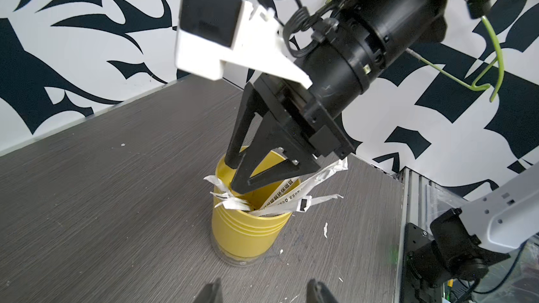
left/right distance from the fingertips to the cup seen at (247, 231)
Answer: 1.6 cm to the left to line up with the cup seen at (247, 231).
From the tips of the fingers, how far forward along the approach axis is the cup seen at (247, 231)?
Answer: About 14.4 cm, forward only.
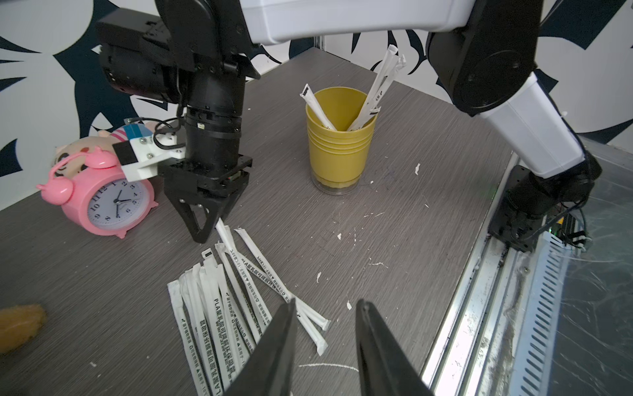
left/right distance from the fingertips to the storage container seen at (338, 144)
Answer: 2.5 cm to the right to line up with the storage container seen at (338, 144).
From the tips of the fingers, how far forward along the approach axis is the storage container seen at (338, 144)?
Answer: About 27.3 cm, forward only.
